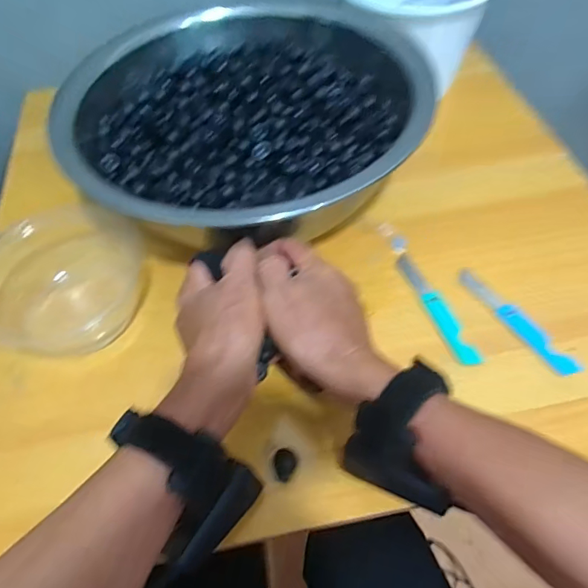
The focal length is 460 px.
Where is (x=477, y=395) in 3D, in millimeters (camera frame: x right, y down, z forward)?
(135, 75, 338)

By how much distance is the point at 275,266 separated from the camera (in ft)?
1.06

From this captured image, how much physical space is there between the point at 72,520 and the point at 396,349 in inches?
9.97

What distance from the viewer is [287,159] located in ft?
1.46

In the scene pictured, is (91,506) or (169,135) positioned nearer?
(91,506)

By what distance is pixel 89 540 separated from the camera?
19.6 centimetres

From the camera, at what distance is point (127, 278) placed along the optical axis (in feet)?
1.39

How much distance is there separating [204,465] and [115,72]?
0.43 meters

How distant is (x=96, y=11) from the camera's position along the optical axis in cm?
96.1

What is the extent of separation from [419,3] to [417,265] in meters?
0.31

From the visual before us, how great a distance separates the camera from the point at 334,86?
46.1 centimetres

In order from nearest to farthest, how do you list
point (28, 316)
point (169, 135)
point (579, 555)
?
point (579, 555) < point (28, 316) < point (169, 135)

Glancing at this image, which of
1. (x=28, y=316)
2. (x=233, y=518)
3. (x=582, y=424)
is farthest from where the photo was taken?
(x=28, y=316)

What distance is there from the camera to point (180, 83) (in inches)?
18.00

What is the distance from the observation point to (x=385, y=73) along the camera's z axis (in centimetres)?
47.7

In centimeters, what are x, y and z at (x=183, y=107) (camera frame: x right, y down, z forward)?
(-10.7, -18.0, 45.2)

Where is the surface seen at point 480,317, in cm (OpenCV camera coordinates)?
(15.3, 1.9, 38.2)

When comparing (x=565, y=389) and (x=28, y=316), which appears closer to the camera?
(x=565, y=389)

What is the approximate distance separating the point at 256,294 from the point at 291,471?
0.404ft

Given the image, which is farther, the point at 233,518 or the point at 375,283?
the point at 375,283

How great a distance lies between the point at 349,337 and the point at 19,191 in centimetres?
43.7

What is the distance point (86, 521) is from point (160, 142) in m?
0.34

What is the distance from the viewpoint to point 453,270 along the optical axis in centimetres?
41.8
